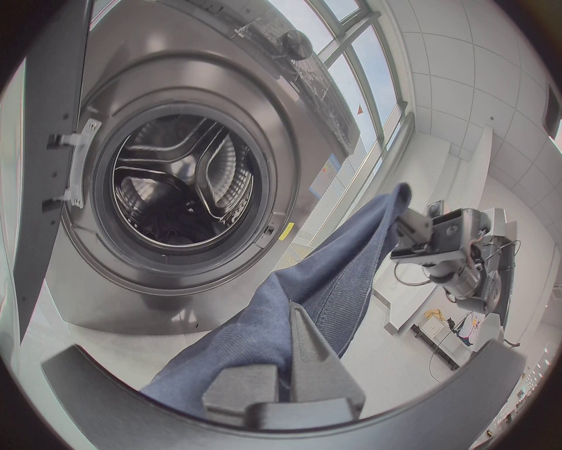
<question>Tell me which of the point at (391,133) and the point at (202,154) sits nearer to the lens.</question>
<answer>The point at (202,154).</answer>
